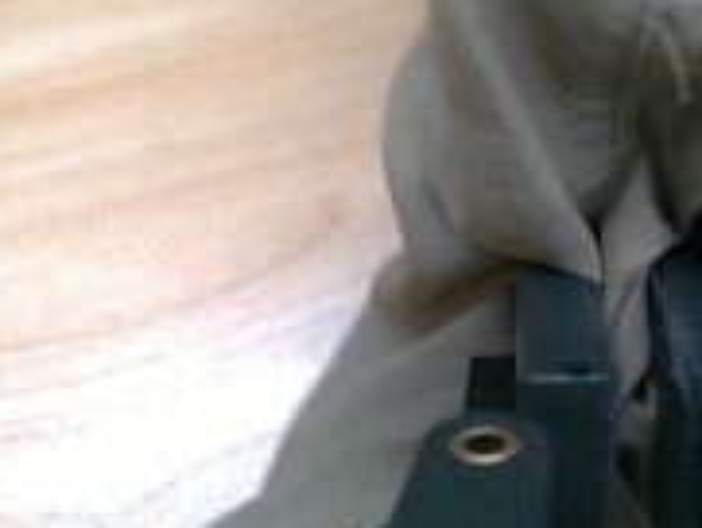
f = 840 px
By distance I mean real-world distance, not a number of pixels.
- Euclidean distance the spot at (230, 192) to the spot at (626, 87): 10.6 cm
- range the spot at (25, 165) to the spot at (98, 5): 4.4 cm
- the spot at (626, 87) depth estimate: 8.7 cm
- camera-to-spot at (230, 192) distance: 17.8 cm
- estimated depth of the spot at (191, 432): 15.5 cm
- est. distance the spot at (191, 432) to the spot at (319, 436): 2.7 cm
- additional distance the spot at (98, 5) beyond the spot at (319, 436): 6.8 cm
